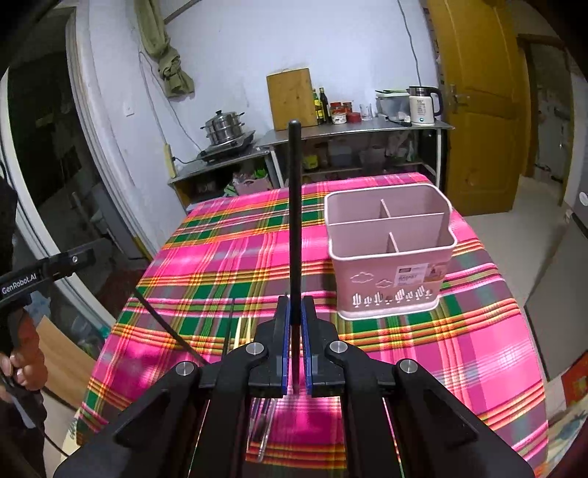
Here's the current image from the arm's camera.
which one is more distant the spot at pixel (359,251) or the spot at pixel (215,120)
Tell me briefly. Answer: The spot at pixel (215,120).
Measure how far the spot at pixel (360,158) and the spot at pixel (445,177) are from each other. Tell me briefly. Answer: ~63.2 centimetres
So how far away from us is the spot at pixel (367,209) in this picture? Tell me briefly. Answer: 29.0 centimetres.
what's the real distance the spot at pixel (367,209) to the spot at pixel (215,120)
Tell me briefly. Answer: roughly 134.7 centimetres
The spot at pixel (397,73) is how far from the camera? Tell me briefly. Answer: It's 113.0 centimetres away.
How far is the spot at pixel (445,177) from me, looking through this camera? Tell me briefly. Answer: Its depth is about 125.6 centimetres.
Give the 3D distance separating the spot at pixel (414,100) and the spot at pixel (359,251). Tell me briefly. Answer: My estimate is 120.4 centimetres.
